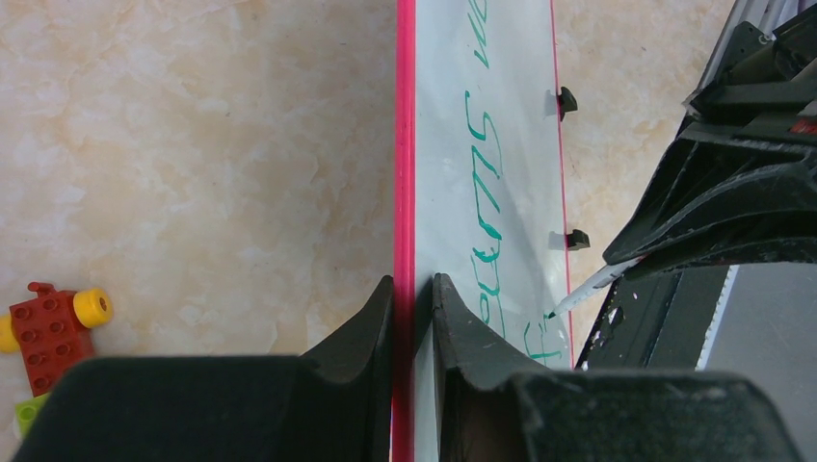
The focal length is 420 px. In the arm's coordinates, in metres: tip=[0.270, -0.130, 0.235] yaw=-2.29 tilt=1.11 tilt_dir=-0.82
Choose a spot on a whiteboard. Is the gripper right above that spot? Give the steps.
Whiteboard: at (488, 192)
Where the gripper would land: (415, 285)
Gap right in the picture ≈ 0.047 m
Gap up in the picture ≈ 0.051 m
Picture right, in the arm's axes = (cos(yaw), sin(yaw)) = (cos(-2.29), sin(-2.29)) = (-0.659, -0.752)
Picture up, in the arm's axes = (-sin(yaw), cos(yaw)) = (0.752, -0.659)
Move = gap right × picture right + gap up × picture up = 0.047 × (-0.659, -0.752) + 0.051 × (0.752, -0.659) = (0.007, -0.069) m
New position = tip + move = (0.270, -0.130) + (0.007, -0.069) = (0.277, -0.199) m
Length of the move = √(0.007² + (-0.069)²) = 0.069 m
Lined up (within 0.02 m)? 0.069 ≥ 0.02, so no
